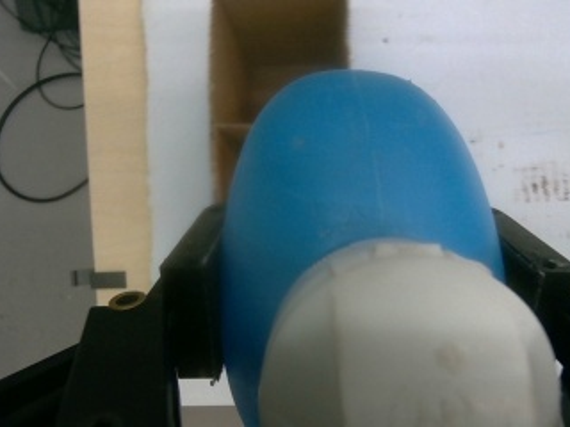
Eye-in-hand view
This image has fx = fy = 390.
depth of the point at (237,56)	36.7 centimetres.
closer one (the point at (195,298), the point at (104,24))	The point at (195,298).
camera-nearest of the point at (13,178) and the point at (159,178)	The point at (159,178).
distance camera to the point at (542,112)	40.7 centimetres.
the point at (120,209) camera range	48.3 centimetres.
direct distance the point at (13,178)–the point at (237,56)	117.0 centimetres.
